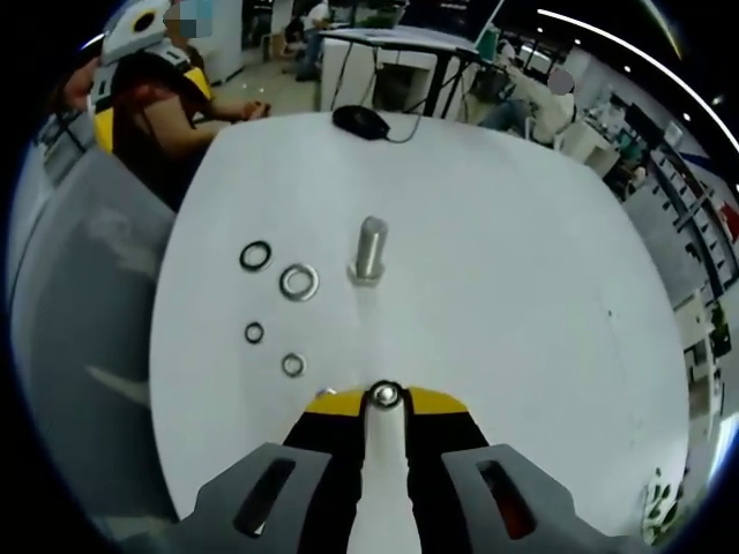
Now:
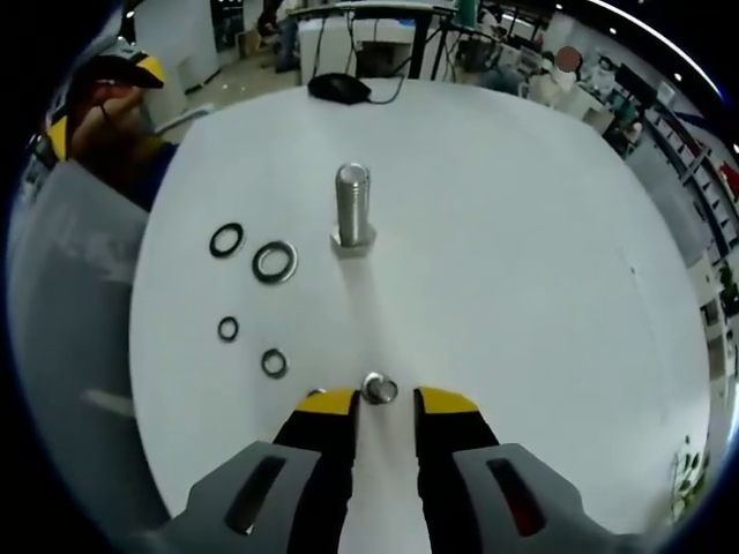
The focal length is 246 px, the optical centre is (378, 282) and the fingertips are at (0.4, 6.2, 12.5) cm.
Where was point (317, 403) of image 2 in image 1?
[326, 405]
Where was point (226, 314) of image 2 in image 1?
[253, 320]
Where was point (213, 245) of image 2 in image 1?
[242, 258]
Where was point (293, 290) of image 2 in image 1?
[314, 307]
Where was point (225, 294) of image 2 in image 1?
[251, 303]
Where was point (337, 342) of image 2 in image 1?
[347, 353]
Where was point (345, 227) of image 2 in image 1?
[362, 263]
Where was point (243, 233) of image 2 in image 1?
[271, 252]
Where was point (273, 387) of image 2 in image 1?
[290, 385]
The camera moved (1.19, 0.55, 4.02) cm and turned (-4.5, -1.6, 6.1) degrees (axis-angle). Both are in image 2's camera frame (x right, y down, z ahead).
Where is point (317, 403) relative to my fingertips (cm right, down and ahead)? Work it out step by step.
Match in image 1: (326, 405)
Lens distortion: too large to triangulate
Depth by eye ~ 8.6 cm
Right of the camera ~ -2.4 cm
Down from the camera ~ 4.8 cm
Offset = (right, down, depth) - fingertips = (-2.4, 4.8, 8.6) - (0.4, 6.2, 12.5) = (-2.8, -1.4, -3.9) cm
Would the fingertips close on that exact spot? maybe
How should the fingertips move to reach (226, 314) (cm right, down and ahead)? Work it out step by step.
Match in image 1: (253, 320)
Lens distortion: too large to triangulate
Depth by eye ~ 15.2 cm
Right of the camera ~ -11.0 cm
Down from the camera ~ 2.3 cm
Offset = (right, down, depth) - fingertips = (-11.0, 2.3, 15.2) - (0.4, 6.2, 12.5) = (-11.4, -3.9, 2.7) cm
Would the fingertips close on that exact spot? no
